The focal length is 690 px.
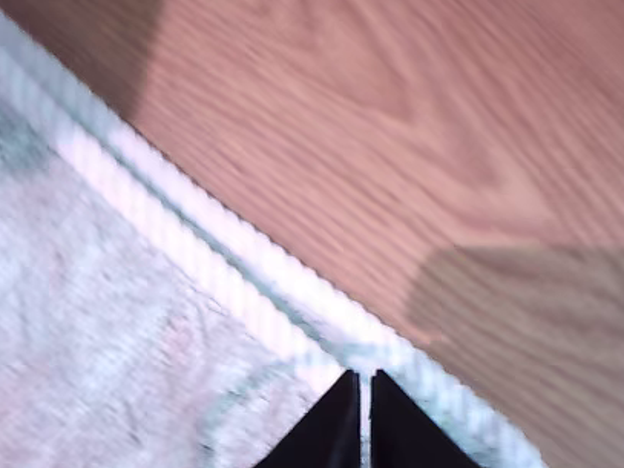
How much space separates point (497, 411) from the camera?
212 millimetres

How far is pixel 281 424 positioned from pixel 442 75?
0.401ft

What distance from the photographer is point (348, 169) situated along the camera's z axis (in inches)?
8.77

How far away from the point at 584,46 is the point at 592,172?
0.142 feet

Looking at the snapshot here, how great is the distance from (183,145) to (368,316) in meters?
0.080

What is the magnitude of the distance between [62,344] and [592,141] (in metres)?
0.178

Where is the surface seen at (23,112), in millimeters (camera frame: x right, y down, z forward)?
(-87, -37, 219)

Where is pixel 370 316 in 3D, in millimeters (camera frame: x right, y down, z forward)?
(18, 26, 216)

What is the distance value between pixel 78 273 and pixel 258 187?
5.9 cm

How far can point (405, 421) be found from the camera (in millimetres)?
106

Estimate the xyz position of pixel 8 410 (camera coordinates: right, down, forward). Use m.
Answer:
(-0.086, 0.050, 0.202)

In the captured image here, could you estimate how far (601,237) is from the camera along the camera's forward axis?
0.726 feet

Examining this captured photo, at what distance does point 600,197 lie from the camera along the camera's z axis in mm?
223

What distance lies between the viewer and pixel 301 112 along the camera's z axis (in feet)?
0.738

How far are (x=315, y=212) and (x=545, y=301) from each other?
0.079 m

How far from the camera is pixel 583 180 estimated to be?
0.224m

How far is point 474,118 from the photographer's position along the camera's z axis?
0.226 metres

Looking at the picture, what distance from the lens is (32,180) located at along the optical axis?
0.214m
